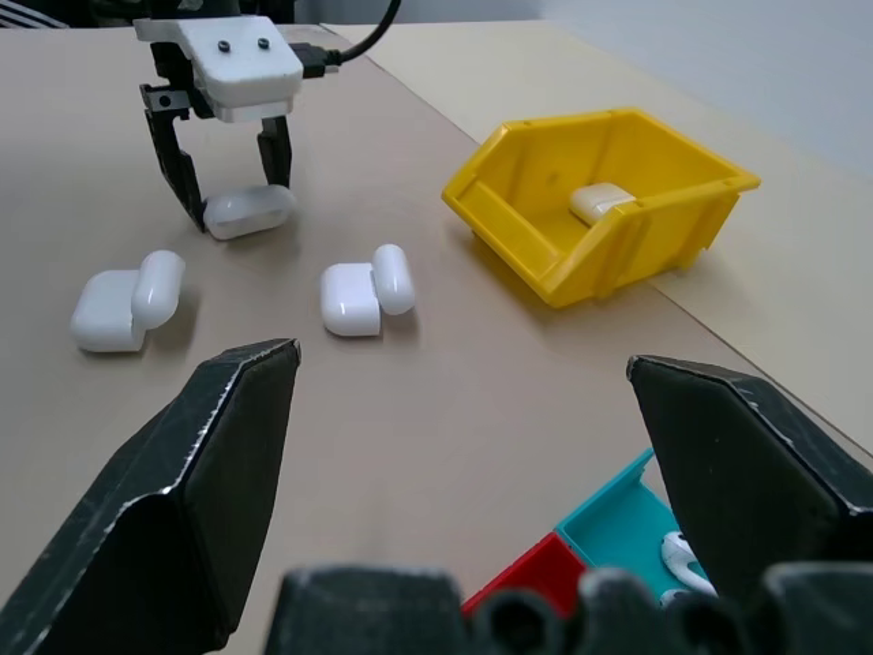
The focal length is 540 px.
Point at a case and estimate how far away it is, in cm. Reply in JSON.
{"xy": [248, 208], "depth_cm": 32.1}
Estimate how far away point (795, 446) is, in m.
0.062
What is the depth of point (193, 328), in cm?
27.4
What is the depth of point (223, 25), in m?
0.250
